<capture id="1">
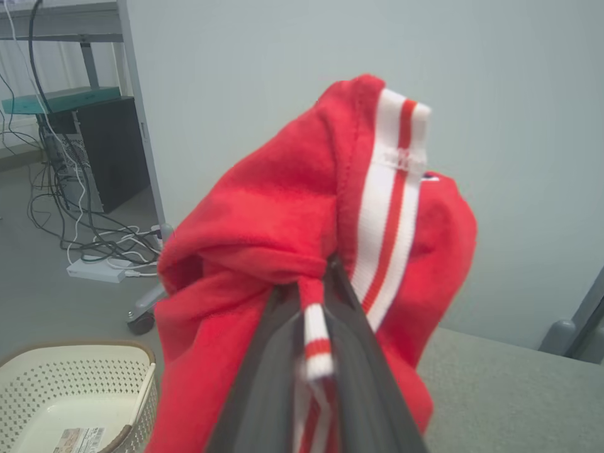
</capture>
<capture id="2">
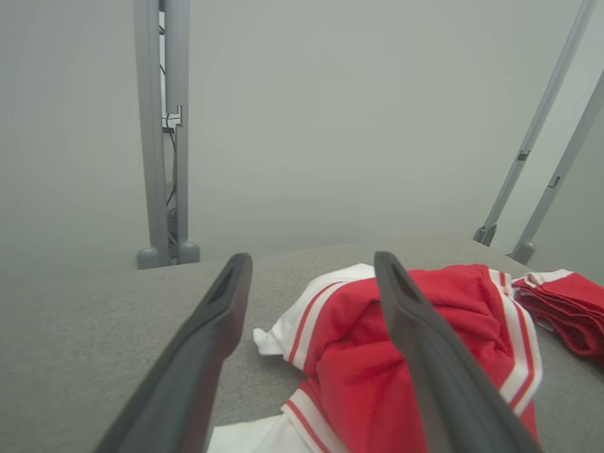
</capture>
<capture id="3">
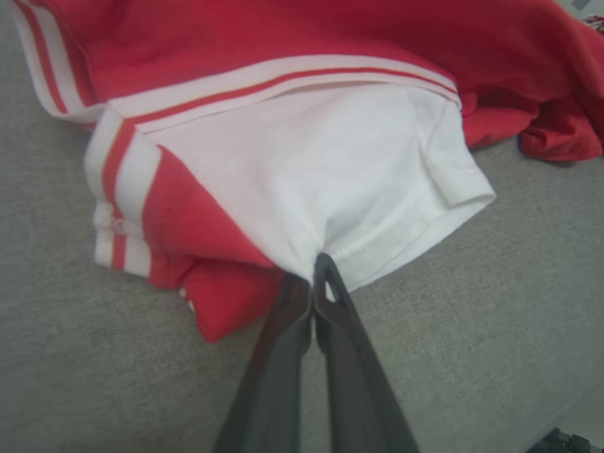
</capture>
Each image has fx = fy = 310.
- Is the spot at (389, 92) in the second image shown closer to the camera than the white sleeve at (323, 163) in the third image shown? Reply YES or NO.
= NO
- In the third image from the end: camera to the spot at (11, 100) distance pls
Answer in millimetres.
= 1114
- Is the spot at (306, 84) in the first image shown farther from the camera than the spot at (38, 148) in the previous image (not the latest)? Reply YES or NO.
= YES
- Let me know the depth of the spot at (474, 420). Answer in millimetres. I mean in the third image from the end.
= 260
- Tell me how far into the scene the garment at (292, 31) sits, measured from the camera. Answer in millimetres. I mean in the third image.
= 137
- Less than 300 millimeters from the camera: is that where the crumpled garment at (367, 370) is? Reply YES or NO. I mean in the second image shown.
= YES
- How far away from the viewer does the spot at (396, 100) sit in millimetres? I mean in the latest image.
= 140
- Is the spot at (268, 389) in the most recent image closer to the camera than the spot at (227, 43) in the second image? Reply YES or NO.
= YES
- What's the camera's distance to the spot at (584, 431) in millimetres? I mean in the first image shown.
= 245
